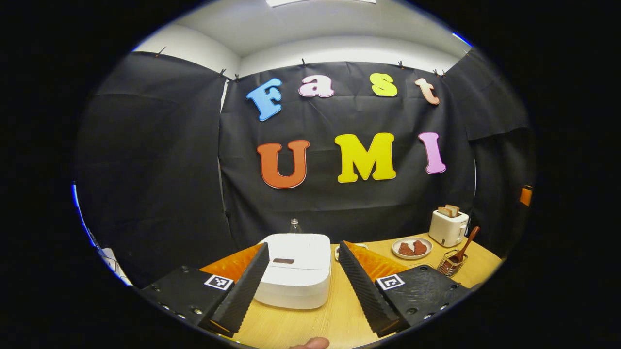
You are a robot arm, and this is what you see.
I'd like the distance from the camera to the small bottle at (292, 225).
About 50.8 cm
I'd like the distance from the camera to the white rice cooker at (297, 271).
About 26.2 cm
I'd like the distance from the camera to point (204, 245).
About 64.6 cm
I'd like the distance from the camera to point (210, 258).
About 65.3 cm
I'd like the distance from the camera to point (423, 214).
About 71.5 cm
